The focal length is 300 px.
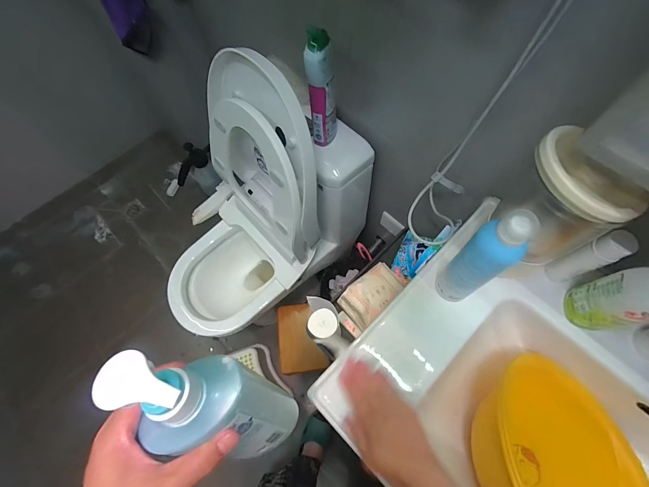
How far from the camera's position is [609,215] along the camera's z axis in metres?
0.321

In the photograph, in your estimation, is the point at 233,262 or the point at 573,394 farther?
the point at 233,262

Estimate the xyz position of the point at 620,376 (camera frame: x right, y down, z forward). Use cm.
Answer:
(50.0, 22.4, 51.5)

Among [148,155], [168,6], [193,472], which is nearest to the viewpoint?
[193,472]

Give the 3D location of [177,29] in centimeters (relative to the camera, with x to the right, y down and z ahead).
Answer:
(-52.0, -76.1, 108.3)

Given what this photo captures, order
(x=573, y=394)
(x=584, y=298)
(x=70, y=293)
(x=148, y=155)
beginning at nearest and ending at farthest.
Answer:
1. (x=584, y=298)
2. (x=573, y=394)
3. (x=70, y=293)
4. (x=148, y=155)

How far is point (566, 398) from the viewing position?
58.0 cm

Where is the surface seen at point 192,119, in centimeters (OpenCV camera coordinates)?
(-60.8, -56.9, 140.0)

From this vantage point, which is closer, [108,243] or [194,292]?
[194,292]

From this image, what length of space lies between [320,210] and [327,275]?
1.138 ft

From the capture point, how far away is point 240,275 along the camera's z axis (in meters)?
1.188

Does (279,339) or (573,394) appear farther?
(279,339)

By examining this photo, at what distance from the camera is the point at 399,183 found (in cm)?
83.0

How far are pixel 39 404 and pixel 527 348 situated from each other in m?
1.733

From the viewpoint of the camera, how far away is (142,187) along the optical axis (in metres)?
1.709

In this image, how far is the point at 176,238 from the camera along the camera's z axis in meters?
1.550

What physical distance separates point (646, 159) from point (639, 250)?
8.10 inches

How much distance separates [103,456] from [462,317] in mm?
502

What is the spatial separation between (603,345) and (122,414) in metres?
0.678

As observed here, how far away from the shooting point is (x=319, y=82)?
0.595 metres

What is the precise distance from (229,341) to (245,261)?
0.414m

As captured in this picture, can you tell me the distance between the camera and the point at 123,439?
0.228 m

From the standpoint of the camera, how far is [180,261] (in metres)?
1.067
